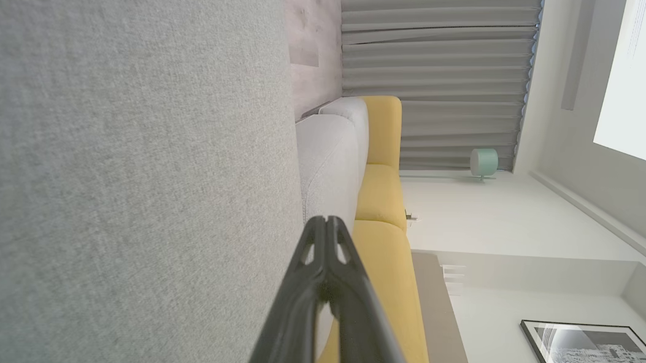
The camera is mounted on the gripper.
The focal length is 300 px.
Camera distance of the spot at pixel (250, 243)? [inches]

9.3 in, roughly.

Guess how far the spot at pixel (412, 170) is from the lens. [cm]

376.8 cm, roughly.

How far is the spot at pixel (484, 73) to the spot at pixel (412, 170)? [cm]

Straight line: 131.3 cm.

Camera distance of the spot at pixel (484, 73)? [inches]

That's 130.3 in.

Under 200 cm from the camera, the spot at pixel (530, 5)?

no

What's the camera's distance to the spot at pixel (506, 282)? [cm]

Its depth is about 194.8 cm.

